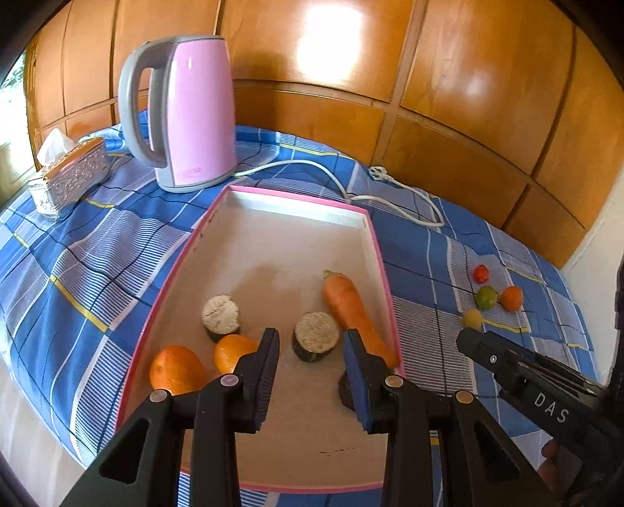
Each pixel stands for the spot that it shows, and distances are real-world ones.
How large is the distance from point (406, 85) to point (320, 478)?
0.564 m

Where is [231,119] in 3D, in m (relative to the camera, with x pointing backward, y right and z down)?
(-0.297, -0.119, -0.232)

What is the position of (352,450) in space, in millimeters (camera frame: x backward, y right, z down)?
(-135, 31, 128)

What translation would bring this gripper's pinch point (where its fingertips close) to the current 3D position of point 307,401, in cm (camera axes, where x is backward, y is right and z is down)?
(-2.7, -0.1, 6.0)

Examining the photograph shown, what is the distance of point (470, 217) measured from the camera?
1.386 ft

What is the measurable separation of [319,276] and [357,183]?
0.777 ft

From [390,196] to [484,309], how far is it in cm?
25.2

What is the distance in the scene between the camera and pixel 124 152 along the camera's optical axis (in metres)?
0.406

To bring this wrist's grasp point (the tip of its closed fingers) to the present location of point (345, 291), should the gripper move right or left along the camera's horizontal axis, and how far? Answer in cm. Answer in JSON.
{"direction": "right", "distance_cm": 3.0}

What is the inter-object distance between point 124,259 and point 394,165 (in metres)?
0.504

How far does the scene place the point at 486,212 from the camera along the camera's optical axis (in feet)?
1.511

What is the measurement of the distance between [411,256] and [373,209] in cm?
8.6

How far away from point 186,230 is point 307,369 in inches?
8.31

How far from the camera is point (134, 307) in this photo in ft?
0.584

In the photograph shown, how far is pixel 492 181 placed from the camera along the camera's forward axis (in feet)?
1.328

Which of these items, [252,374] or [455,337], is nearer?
[252,374]

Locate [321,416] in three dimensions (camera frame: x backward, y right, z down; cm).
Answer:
(-15.1, 0.8, 10.5)

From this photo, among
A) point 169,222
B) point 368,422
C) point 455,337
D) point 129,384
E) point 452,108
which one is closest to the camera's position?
point 368,422

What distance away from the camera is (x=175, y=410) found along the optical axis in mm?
63

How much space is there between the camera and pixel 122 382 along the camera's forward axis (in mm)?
130

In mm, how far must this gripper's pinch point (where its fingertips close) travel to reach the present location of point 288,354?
62

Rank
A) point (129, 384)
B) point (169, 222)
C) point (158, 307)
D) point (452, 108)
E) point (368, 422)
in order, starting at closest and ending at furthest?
point (368, 422)
point (129, 384)
point (158, 307)
point (169, 222)
point (452, 108)

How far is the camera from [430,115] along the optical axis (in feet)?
1.164

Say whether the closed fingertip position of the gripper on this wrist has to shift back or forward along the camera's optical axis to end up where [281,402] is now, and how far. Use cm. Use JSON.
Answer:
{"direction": "forward", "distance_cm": 2.3}

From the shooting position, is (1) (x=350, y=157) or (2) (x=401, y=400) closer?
(2) (x=401, y=400)

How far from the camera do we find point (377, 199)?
33.0 cm
